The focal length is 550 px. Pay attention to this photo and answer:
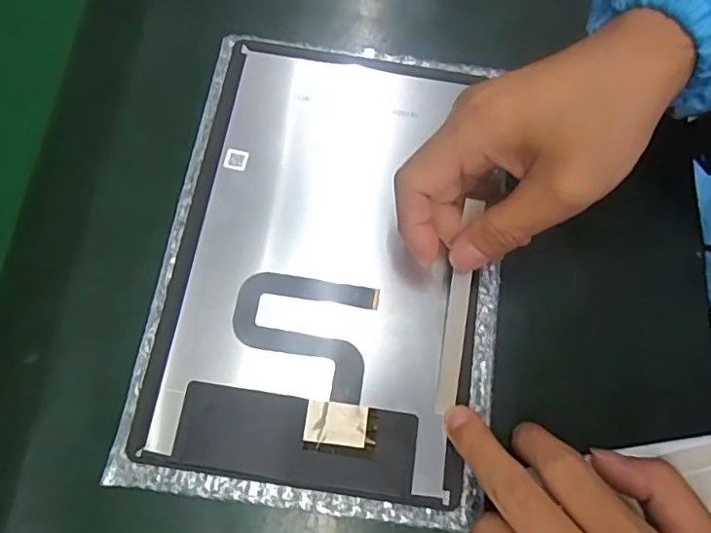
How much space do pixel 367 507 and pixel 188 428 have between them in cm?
9.5

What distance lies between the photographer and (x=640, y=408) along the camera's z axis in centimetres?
28.9

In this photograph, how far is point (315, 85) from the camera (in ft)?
1.094

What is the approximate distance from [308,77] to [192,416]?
205mm

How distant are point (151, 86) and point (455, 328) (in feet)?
0.779

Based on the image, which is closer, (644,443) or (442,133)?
(442,133)

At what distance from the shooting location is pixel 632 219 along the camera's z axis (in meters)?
0.318

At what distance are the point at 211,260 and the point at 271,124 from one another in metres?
0.090

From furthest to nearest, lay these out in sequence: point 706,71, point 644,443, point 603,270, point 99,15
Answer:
1. point 99,15
2. point 603,270
3. point 644,443
4. point 706,71

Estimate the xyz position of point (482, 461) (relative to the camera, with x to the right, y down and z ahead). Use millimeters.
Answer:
(56, 86, 243)

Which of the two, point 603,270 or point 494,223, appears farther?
point 603,270

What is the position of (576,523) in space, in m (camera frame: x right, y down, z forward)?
(0.089, 0.104, 0.222)

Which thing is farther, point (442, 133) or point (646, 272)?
point (646, 272)

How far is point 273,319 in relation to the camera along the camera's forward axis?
0.948 feet

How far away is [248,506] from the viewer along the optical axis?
0.266 m

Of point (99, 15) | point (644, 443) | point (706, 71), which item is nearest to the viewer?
point (706, 71)

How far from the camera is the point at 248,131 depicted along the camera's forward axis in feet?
1.058

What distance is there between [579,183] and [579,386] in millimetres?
117

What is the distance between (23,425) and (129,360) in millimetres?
59

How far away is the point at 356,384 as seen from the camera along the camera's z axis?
0.923ft

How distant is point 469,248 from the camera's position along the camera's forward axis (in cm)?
26.8

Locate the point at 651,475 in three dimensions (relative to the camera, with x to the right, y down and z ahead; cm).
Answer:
(13.2, 9.3, 24.6)

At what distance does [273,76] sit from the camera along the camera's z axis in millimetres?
336
